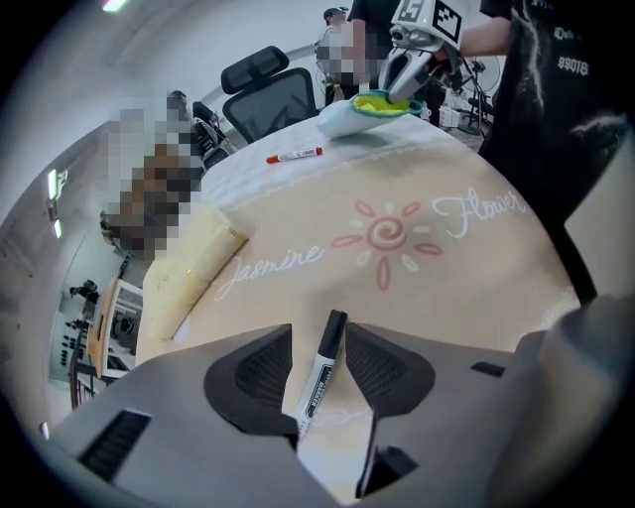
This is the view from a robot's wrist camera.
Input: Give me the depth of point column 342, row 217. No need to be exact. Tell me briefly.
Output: Maybe 7 in.
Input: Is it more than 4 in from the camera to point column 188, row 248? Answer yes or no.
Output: Yes.
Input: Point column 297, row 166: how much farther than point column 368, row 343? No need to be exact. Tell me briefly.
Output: Estimated 8 in.
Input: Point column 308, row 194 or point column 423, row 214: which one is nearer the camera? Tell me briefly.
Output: Point column 423, row 214, I think.
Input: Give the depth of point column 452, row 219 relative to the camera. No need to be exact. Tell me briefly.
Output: About 5 in from the camera.
